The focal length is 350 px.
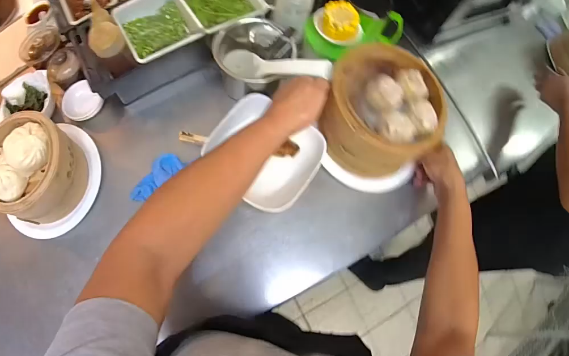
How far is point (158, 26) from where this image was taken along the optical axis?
534 millimetres

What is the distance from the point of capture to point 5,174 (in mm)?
340

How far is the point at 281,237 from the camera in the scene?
1.658ft

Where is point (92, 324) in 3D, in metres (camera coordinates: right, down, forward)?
(-0.127, 0.097, 0.191)

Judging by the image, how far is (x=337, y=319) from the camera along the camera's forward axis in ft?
4.221

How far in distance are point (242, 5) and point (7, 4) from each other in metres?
0.674

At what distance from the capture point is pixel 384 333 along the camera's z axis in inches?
48.02

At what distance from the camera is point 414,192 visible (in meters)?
0.545

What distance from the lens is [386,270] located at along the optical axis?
4.222ft

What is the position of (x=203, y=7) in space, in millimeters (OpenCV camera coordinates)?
(-127, -298, 538)

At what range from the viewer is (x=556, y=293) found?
146.0cm

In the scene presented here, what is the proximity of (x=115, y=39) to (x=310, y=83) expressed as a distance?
26.7 centimetres

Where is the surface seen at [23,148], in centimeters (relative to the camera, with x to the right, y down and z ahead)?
(-32.3, -4.8, 34.8)

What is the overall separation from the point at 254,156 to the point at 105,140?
11.35 inches

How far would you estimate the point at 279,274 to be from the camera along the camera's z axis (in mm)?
505

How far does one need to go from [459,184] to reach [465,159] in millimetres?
176

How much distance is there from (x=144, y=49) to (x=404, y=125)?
0.422 m
